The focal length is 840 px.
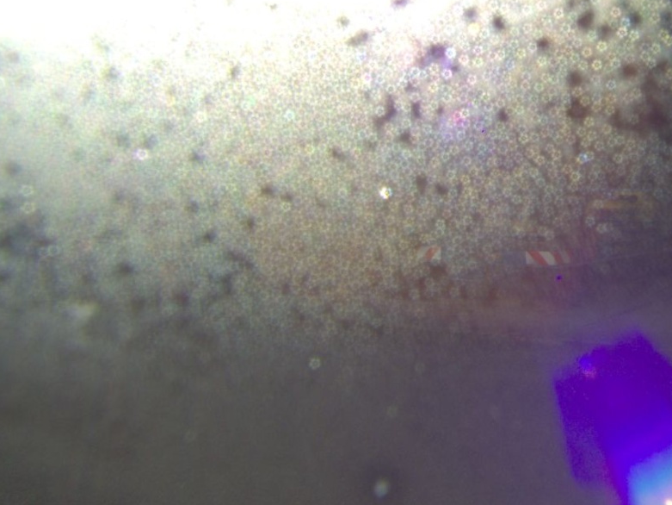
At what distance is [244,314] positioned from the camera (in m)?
9.86

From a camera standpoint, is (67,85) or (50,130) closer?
(50,130)

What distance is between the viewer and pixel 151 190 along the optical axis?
68.0ft

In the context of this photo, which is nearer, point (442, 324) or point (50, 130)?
point (442, 324)

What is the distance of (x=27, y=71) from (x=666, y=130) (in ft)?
67.0

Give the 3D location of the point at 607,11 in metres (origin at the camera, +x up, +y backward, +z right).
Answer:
(4.58, -15.89, 5.34)

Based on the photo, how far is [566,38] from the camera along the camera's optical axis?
720 inches

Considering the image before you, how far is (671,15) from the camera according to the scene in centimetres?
1573

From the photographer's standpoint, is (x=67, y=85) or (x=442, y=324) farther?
(x=67, y=85)

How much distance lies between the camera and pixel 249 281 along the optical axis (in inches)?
457

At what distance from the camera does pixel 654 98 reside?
21065 mm

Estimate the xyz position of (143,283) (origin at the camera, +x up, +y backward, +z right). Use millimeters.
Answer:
(-397, -13270, -2736)

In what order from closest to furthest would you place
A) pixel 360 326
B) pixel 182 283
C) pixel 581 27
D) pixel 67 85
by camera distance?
pixel 360 326
pixel 182 283
pixel 581 27
pixel 67 85

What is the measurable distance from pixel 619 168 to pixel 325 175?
4.84 m

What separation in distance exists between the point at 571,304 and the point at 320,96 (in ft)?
66.8

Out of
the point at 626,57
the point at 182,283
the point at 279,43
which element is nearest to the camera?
the point at 182,283

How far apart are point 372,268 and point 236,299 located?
5.37 feet

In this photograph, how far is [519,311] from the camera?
29.8 feet

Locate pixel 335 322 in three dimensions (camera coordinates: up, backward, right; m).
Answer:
(-0.70, -9.06, 0.02)

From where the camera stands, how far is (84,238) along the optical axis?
15.9m

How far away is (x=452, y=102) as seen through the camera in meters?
10.9

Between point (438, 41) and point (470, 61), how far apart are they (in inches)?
78.7

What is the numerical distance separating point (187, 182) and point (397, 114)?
1200cm
